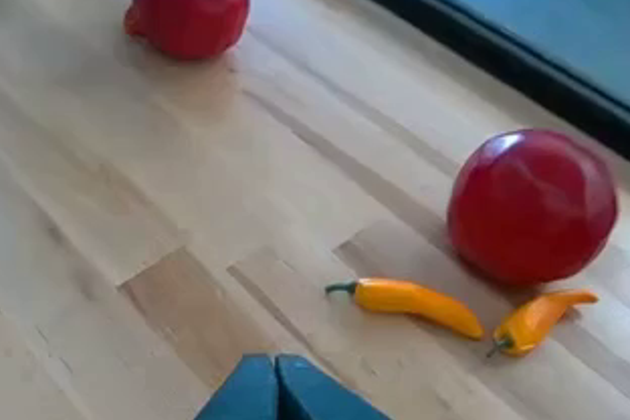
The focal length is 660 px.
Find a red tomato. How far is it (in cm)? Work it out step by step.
Position in the image: (536, 194)
Edges: (460, 172), (603, 243)
Apparent span = sqrt((603 - 460)^2 + (243 - 172)^2) = 160 px
Actual span ≈ 6.5 cm
Distance = focal length * actual span / apparent span = 660 * 6.5 / 160 = 26.8 cm
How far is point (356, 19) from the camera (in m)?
0.43
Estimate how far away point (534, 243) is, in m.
0.27
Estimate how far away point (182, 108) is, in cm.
35.8
